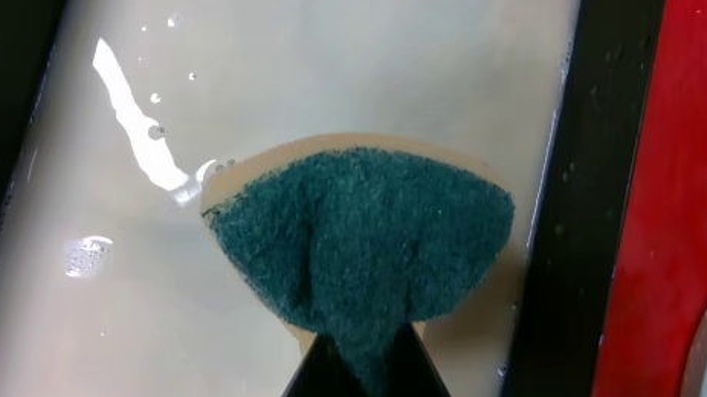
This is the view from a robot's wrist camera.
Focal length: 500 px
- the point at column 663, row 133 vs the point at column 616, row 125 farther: The point at column 663, row 133
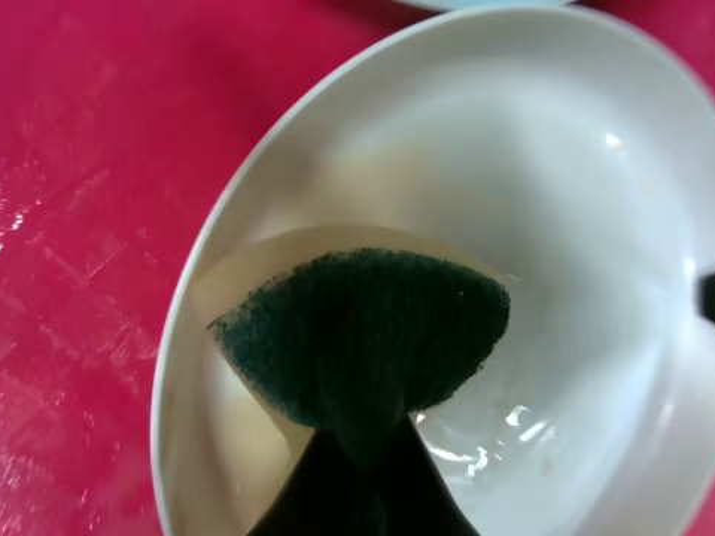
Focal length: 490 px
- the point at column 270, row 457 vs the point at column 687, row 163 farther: The point at column 687, row 163
